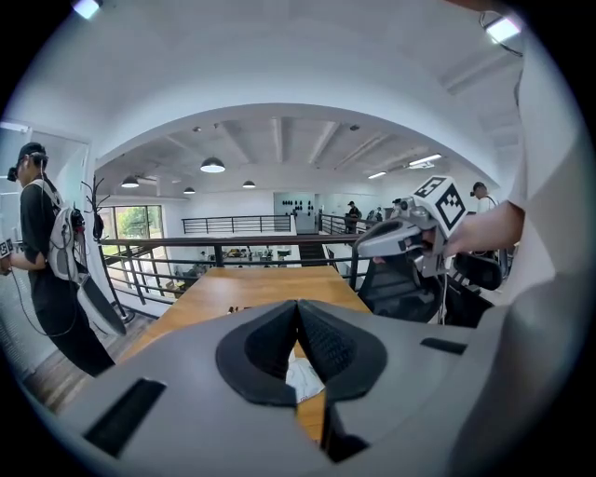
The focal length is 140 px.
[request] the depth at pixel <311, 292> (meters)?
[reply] 0.772 m or so.
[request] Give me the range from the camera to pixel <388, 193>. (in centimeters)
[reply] Around 630.2 cm.
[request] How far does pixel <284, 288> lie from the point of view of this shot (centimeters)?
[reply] Depth: 81.5 cm.
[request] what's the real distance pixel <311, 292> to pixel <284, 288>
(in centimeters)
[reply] roughly 16.5 cm
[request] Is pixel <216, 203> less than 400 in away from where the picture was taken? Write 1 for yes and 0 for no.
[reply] 1
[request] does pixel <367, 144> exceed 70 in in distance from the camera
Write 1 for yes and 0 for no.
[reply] 1
